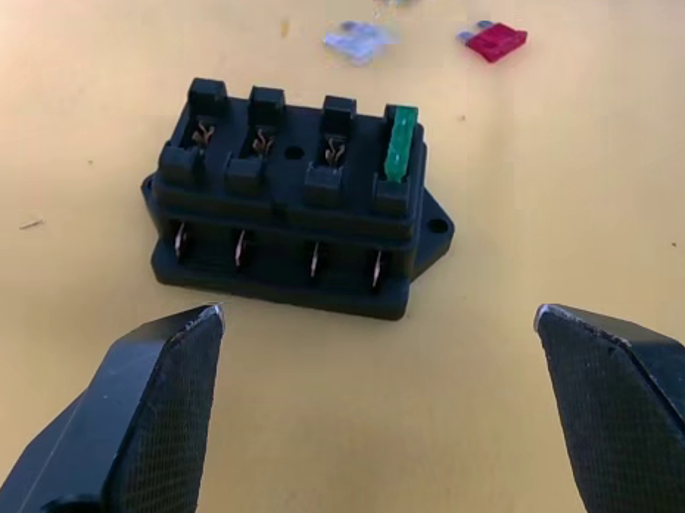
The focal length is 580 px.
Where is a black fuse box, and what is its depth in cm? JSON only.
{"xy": [282, 202], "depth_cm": 13.3}
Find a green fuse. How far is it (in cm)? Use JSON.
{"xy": [405, 117], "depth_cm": 13.8}
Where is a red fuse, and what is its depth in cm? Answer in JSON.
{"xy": [497, 40], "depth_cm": 20.8}
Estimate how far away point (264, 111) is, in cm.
14.2
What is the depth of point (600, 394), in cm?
7.8
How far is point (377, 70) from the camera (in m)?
0.20
